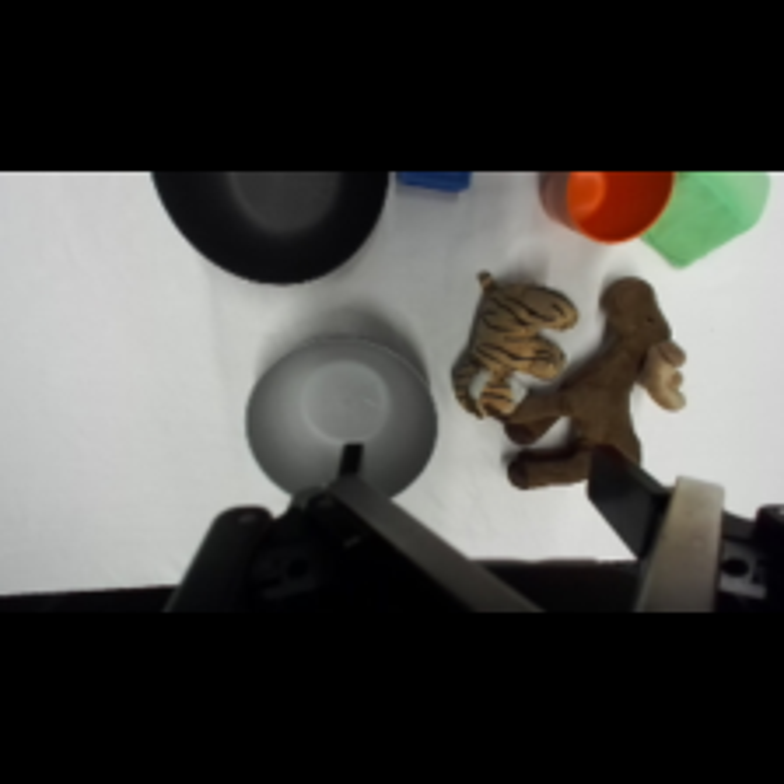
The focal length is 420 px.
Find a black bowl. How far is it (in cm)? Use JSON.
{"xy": [264, 225], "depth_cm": 38.1}
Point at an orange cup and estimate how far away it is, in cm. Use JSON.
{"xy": [610, 208], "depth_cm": 36.3}
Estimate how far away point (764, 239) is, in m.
0.40
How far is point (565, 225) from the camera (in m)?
0.35
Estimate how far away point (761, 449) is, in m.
0.48
